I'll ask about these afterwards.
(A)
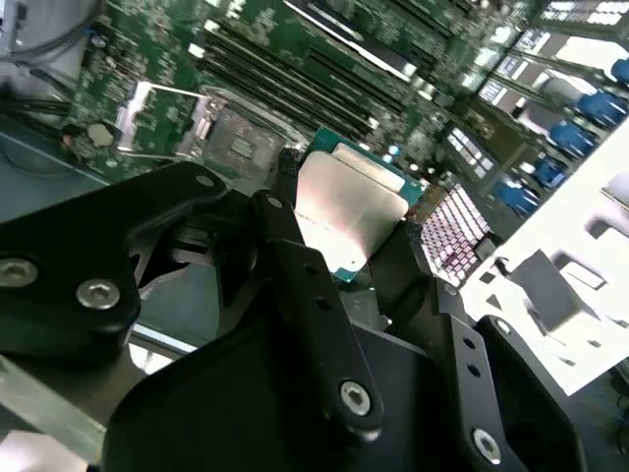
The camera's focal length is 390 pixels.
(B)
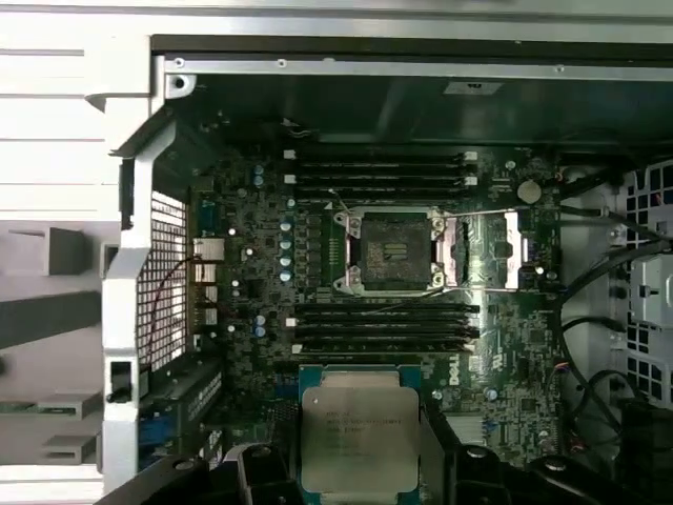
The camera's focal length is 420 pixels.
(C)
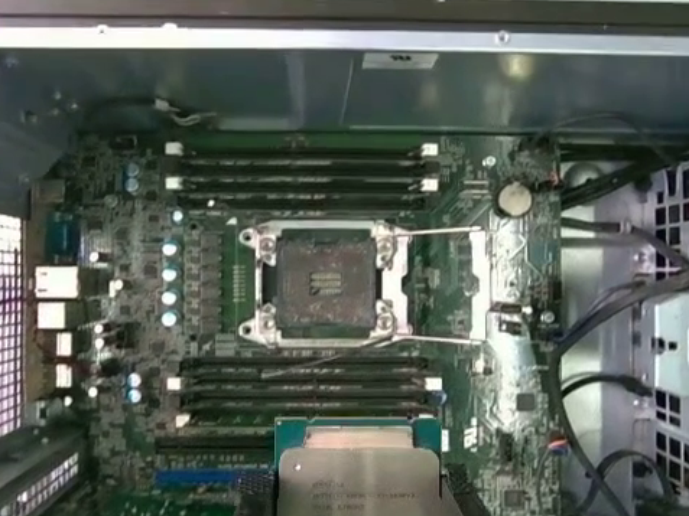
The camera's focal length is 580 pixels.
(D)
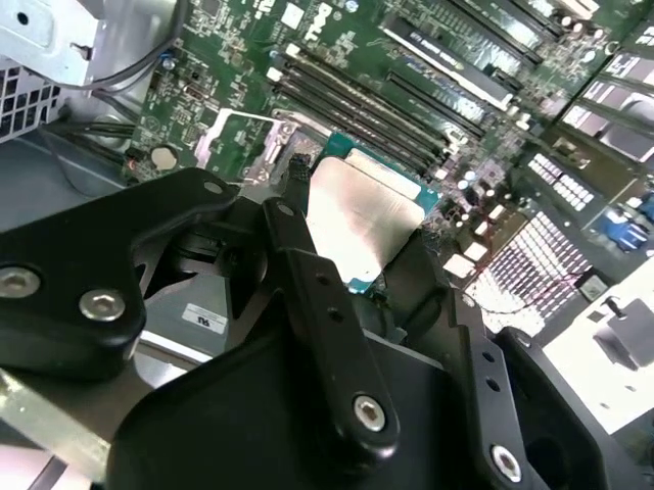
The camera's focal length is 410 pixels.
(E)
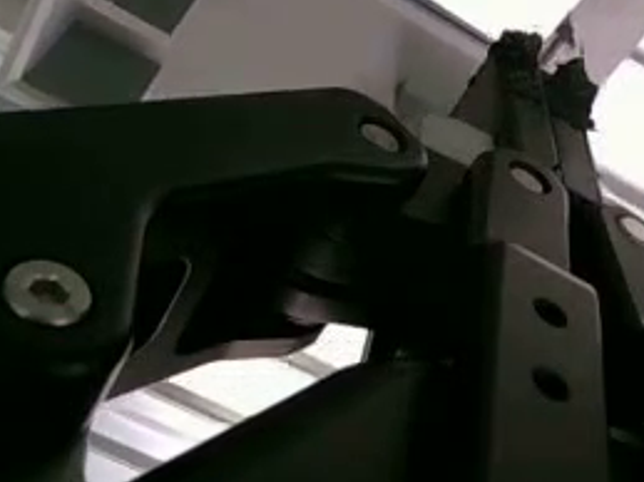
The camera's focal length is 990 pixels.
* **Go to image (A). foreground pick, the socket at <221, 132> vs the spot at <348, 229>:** the spot at <348, 229>
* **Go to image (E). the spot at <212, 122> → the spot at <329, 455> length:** 4.2 centimetres
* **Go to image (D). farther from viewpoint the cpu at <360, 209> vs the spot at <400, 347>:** the cpu at <360, 209>
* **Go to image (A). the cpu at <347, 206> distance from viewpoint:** 14.5 centimetres
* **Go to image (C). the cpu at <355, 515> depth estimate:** 14.9 centimetres
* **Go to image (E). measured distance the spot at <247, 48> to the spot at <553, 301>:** 19.9 centimetres
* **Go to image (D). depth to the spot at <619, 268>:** 21.9 centimetres
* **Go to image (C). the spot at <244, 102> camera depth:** 28.9 centimetres
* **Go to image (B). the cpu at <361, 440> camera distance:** 15.0 centimetres
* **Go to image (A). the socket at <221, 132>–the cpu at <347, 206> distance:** 22.3 centimetres
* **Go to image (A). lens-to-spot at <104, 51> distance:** 30.5 centimetres
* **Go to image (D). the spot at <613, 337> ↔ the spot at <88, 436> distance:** 52.0 centimetres
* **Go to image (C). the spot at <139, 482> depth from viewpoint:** 33.2 centimetres
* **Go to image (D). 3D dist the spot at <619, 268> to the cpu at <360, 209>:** 16.9 centimetres
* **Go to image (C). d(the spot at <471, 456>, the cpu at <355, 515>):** 21.7 centimetres
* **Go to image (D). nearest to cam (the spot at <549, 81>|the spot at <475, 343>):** the spot at <475, 343>
